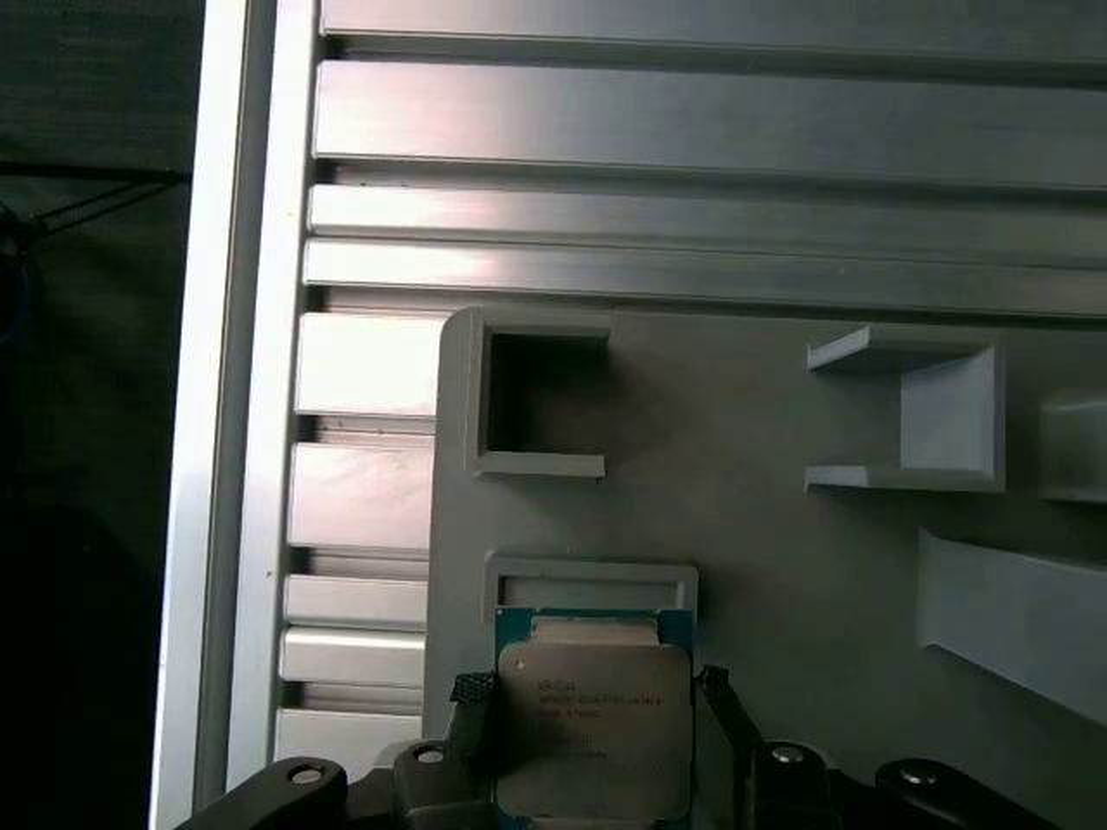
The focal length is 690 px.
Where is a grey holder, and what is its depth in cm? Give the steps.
Location: (952, 379)
Opposite edges: (905, 489), (907, 328)
Size in pixels = √((907 − 905)² + (489 − 328)²) = 161 px
True size ≈ 3.8 cm
Distance from the camera = focal length × true size / size in pixels = 690 × 3.8 / 161 = 16.3 cm
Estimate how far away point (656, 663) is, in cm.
14.9
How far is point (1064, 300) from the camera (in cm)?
20.6
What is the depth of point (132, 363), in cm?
106.3
